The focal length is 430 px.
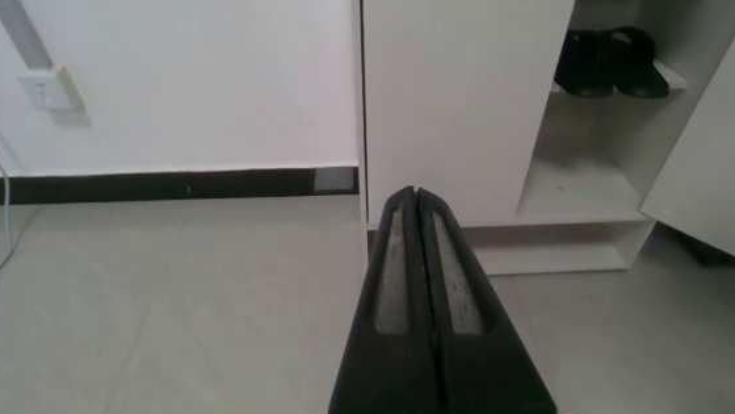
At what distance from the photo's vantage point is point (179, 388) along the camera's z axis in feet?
2.19

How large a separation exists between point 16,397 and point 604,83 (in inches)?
39.15

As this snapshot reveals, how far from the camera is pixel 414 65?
0.53 m

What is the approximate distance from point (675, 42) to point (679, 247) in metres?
0.42

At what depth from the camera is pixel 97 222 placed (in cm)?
94.3

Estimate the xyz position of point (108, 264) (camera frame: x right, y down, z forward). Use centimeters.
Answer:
(-50.9, 11.4, 85.5)

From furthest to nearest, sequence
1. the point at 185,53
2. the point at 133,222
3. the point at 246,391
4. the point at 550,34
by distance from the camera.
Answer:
the point at 133,222 > the point at 185,53 > the point at 246,391 > the point at 550,34

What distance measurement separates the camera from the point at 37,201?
38.68 inches

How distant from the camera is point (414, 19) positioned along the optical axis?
0.49m

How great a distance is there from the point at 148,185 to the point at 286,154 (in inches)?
12.43

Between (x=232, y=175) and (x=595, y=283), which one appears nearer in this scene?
(x=595, y=283)

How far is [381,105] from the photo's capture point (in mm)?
558

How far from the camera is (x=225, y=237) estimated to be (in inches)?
35.49

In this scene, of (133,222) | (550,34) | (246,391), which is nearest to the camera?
(550,34)

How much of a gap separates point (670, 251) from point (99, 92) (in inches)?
45.84

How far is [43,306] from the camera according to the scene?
0.79 m

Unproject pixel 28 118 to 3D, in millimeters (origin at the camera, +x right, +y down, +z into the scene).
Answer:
(-666, -172, 869)

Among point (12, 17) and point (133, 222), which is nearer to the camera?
point (12, 17)

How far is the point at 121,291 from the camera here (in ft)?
2.65

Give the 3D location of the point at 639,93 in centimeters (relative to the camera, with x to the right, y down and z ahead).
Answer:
(38.7, -16.0, 60.5)

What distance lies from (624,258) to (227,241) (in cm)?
78.2

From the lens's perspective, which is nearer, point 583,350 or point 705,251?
point 583,350

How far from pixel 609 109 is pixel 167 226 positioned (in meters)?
0.94
